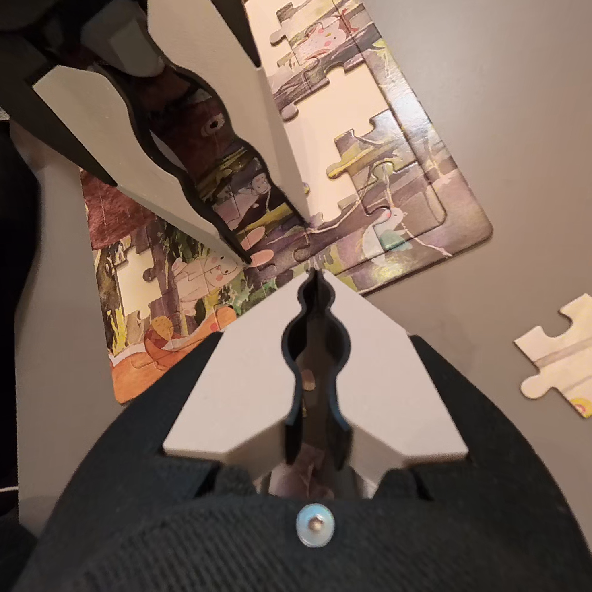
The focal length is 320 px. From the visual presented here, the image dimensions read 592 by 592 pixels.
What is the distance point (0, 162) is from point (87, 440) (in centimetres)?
20.6

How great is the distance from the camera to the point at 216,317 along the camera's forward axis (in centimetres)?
18.0

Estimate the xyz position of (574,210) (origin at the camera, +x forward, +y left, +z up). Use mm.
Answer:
(122, -111, 34)

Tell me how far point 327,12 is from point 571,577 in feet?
0.823

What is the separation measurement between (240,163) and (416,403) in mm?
168

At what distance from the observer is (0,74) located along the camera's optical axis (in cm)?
12.5

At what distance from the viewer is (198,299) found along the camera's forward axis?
0.187 meters

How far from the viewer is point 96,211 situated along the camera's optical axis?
9.29 inches

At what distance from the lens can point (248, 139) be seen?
138 millimetres

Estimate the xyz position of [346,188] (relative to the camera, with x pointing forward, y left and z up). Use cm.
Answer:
(16.3, -2.6, 5.4)

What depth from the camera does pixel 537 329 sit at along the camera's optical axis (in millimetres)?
119

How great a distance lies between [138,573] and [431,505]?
44 mm

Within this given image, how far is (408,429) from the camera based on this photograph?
67 mm

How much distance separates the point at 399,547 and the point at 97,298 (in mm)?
227

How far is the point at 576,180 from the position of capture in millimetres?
123

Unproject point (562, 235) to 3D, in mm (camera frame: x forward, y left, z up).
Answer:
(122, -106, 24)

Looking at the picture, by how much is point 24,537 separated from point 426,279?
268 millimetres

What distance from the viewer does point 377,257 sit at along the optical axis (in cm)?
15.0
